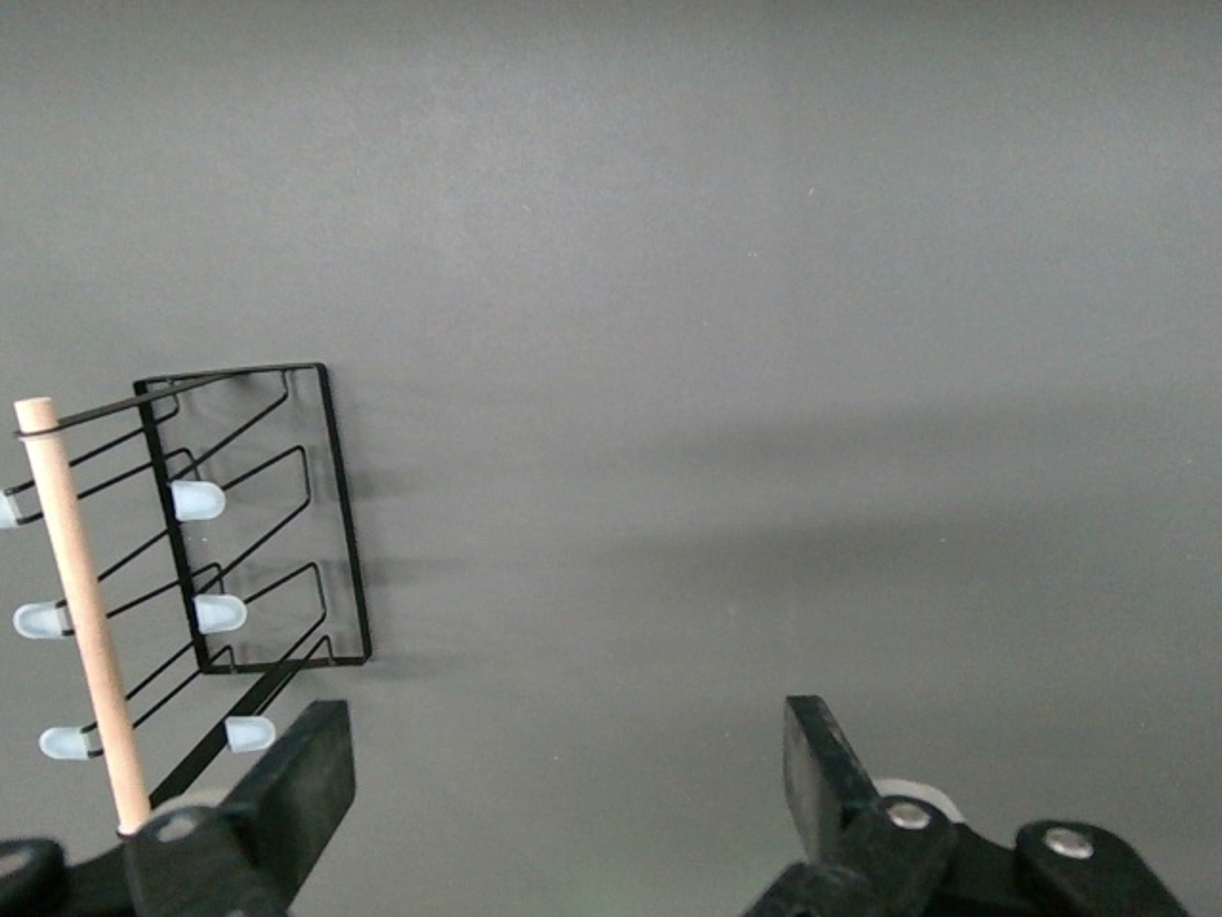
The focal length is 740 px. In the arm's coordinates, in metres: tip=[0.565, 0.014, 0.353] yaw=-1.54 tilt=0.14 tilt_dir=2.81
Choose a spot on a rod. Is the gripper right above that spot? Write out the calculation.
Rod: pixel (35, 411)
Spot straight below the gripper: (627, 444)
Offset right in the picture ~ -0.266 m
Offset up in the picture ~ 0.053 m
Picture right, in the arm's axes = (cos(yaw), sin(yaw)) = (cos(-1.54), sin(-1.54)) = (0.031, -1.000)
Picture up, in the arm's axes = (-sin(yaw), cos(yaw)) = (1.000, 0.031)
Move = offset right * picture right + offset up * picture up = -0.266 * (0.031, -1.000) + 0.053 * (1.000, 0.031) = (0.045, 0.268) m
Goal = tip + move = (0.565, 0.014) + (0.045, 0.268) = (0.610, 0.282) m
Distance to move = sqrt(0.045**2 + 0.268**2) = 0.272 m
Lined up (within 0.02 m)? 0.272 >= 0.02, so no
